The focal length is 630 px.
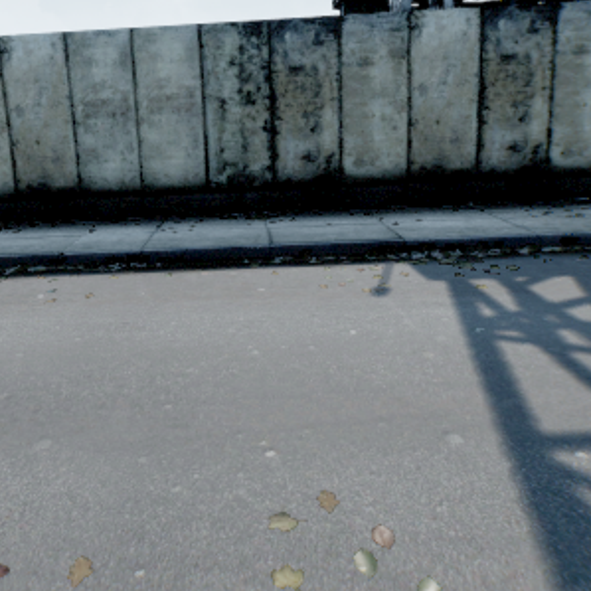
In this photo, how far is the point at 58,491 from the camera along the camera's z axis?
350 centimetres

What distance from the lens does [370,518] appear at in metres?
3.34

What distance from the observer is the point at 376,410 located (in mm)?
4501

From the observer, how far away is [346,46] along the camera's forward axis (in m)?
11.1

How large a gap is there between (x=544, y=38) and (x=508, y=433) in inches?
371

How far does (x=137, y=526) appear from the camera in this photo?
3221 mm

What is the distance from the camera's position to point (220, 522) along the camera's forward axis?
3.27 meters

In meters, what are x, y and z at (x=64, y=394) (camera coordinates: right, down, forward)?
(-1.79, 0.75, 4.71)

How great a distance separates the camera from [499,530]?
10.8ft

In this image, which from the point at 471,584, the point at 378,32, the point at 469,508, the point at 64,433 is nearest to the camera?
the point at 471,584

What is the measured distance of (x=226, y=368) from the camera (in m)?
5.20

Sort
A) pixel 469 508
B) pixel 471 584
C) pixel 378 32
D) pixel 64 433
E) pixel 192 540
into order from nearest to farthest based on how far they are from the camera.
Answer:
pixel 471 584
pixel 192 540
pixel 469 508
pixel 64 433
pixel 378 32

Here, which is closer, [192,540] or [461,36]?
[192,540]

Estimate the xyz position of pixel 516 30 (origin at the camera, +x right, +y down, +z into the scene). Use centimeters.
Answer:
(375, -463, 1129)

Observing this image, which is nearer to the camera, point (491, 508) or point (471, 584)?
point (471, 584)

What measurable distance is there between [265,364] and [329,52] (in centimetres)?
764

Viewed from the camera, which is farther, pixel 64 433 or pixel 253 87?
pixel 253 87

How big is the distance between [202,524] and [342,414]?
1467 mm

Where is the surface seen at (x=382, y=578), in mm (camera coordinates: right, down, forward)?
(356, 1231, 2937)

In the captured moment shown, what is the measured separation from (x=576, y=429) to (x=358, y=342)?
195 cm

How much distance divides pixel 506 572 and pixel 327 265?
229 inches

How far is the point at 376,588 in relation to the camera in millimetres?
2879

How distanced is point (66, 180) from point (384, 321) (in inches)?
298
